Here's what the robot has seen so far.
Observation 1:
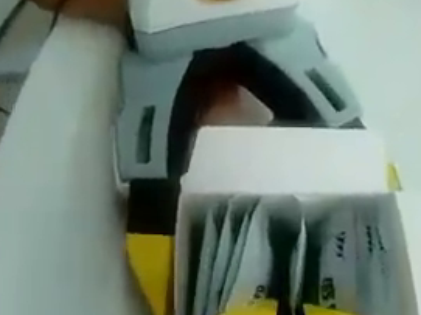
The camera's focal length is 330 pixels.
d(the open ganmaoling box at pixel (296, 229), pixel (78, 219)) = 13.7 cm
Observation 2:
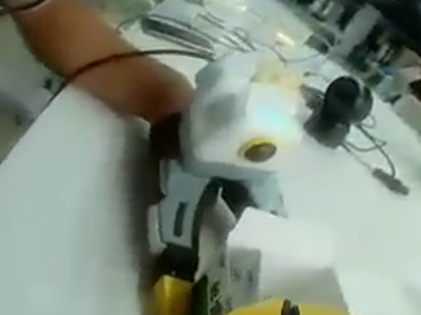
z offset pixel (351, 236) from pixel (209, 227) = 9.1 cm
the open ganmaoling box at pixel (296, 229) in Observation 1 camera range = 10.3 cm
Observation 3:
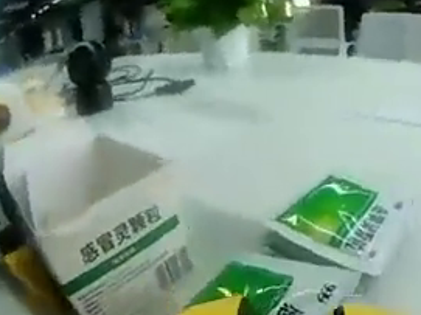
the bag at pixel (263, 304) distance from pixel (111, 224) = 7.5 cm
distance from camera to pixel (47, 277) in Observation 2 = 18.4 cm
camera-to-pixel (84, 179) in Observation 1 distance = 19.9 cm
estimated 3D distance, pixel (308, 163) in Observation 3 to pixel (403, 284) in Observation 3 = 17.5 cm
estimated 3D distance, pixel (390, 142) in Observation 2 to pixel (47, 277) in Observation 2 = 98.6 cm
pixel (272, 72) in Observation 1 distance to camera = 15.4 cm
